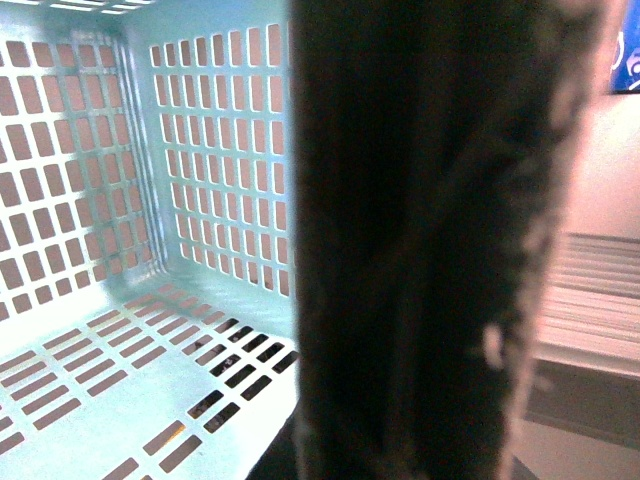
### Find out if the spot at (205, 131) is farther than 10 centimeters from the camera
Yes.

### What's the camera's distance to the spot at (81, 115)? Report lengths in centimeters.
27.1 centimeters.

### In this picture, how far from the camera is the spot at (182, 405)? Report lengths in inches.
9.4 inches.

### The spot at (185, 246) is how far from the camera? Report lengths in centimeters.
33.9 centimeters.

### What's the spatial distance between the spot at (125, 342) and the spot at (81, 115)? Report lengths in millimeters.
160 millimeters.

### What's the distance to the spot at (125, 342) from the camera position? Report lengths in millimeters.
282 millimeters.

